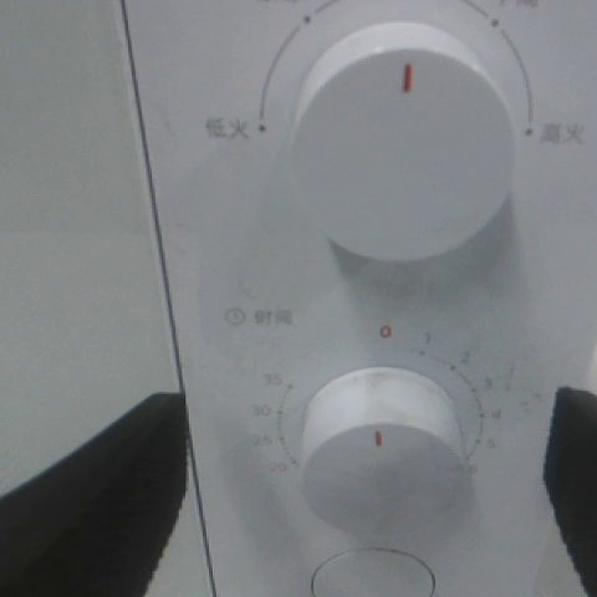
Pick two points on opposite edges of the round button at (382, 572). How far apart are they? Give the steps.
Actual size ≈ 3.3 cm
Edges: (315, 572), (432, 572)
Size in pixels = 432 - 315 = 117 px
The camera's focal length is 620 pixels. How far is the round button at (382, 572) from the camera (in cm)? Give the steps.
Depth = focal length × actual size / size in pixels = 620 × 3.3 / 117 = 17.5 cm
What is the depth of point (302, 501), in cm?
16.3
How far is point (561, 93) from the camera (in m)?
0.11
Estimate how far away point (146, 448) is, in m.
0.10
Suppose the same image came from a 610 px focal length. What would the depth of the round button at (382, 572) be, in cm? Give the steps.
Depth = focal length × actual size / size in pixels = 610 × 3.3 / 117 = 17.2 cm
